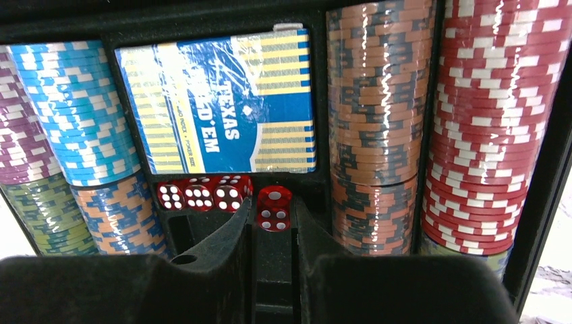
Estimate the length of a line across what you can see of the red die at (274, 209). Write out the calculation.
Physical span: about 2.2 cm
Endpoints: (274, 185), (274, 231)
Span in pixels = 231 - 185 = 46 px
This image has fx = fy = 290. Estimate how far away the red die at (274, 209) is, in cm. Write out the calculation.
Depth = focal length * physical span / span in pixels = 290 * 2.2 / 46 = 13.9 cm
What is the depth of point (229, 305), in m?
0.060
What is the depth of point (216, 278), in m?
0.050
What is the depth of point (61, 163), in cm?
14.4
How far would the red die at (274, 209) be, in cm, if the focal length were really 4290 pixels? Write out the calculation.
Depth = focal length * physical span / span in pixels = 4290 * 2.2 / 46 = 205.2 cm
